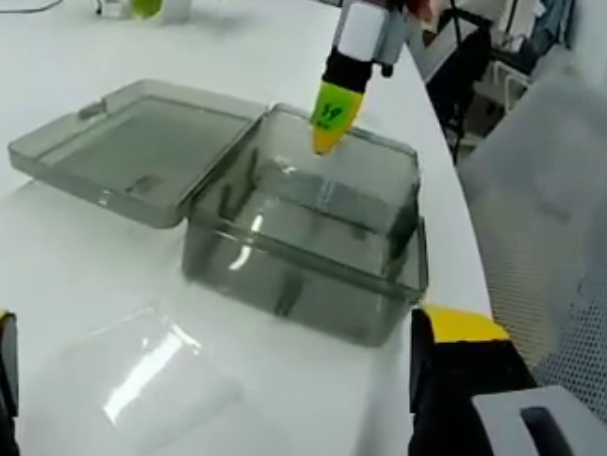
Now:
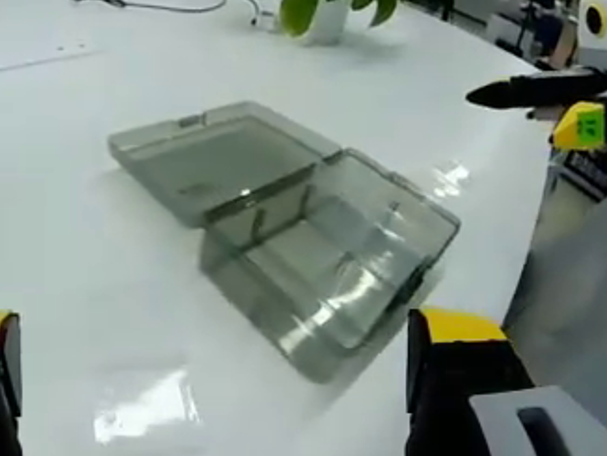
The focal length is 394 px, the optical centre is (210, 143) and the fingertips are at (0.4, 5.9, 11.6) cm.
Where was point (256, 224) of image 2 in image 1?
[223, 202]
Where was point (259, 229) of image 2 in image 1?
[227, 207]
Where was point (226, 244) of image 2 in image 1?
[210, 227]
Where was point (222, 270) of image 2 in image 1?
[215, 257]
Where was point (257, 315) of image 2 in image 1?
[287, 297]
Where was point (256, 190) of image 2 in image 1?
[215, 166]
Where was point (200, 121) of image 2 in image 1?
[100, 110]
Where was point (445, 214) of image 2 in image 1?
[398, 147]
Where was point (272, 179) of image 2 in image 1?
[224, 151]
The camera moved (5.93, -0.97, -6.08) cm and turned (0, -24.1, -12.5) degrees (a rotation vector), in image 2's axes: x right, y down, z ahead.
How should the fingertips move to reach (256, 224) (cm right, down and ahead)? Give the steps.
Match in image 1: (223, 202)
Lens distortion: small
Corrected for the turn = (223, 202) rotated by (0, 24.1, 12.5) degrees = (385, 229)
Parallax in x = 385 - 256 = 129 px
Pixels from centre = 385 - 210 = 175 px
Depth = (focal length · move right - pixels from centre · move ahead) / parallax = (394 · 5.93 - 175 · (-6.08)) / 129 = (2336.42 - (-1064)) / 129 = 3400.42 / 129 = 26.4 cm
Right of the camera ≈ 3.1 cm
Down from the camera ≈ 5.6 cm
From the fingertips = (right, down, depth) - fingertips = (3.1, 5.6, 26.4) - (0.4, 5.9, 11.6) = (2.7, -0.3, 14.8) cm
Between the fingers? no
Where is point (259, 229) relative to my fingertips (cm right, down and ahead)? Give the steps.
Match in image 1: (227, 207)
Lens distortion: small
Corrected for the turn = (227, 207) rotated by (0, 24.1, 12.5) degrees = (389, 236)
Parallax in x = 389 - 259 = 130 px
Pixels from centre = 389 - 210 = 179 px
Depth = (focal length · move right - pixels from centre · move ahead) / parallax = (394 · 5.93 - 179 · (-6.08)) / 130 = (2336.42 - (-1088.32)) / 130 = 3424.74 / 130 = 26.3 cm
Right of the camera ≈ 3.4 cm
Down from the camera ≈ 6.0 cm
From the fingertips = (right, down, depth) - fingertips = (3.4, 6.0, 26.3) - (0.4, 5.9, 11.6) = (3.0, 0.1, 14.7) cm
Between the fingers? no
